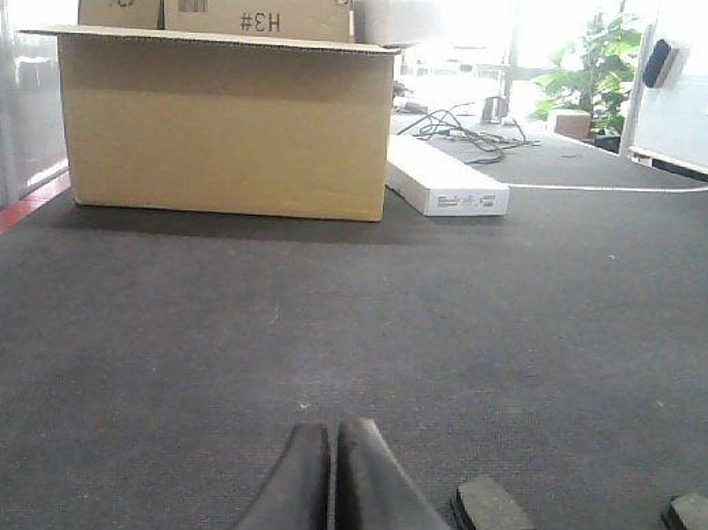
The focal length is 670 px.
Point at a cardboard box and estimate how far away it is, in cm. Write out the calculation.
Location: (183, 122)
Endpoints: (65, 113), (387, 133)
Size in pixels = sqrt((387 - 65)^2 + (133 - 113)^2) = 323 px
Physical size: about 44.5 cm
Depth = focal length * physical size / size in pixels = 670 * 44.5 / 323 = 92.3 cm
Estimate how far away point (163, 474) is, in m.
0.410
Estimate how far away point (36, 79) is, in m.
1.149
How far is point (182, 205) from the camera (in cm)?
99.3
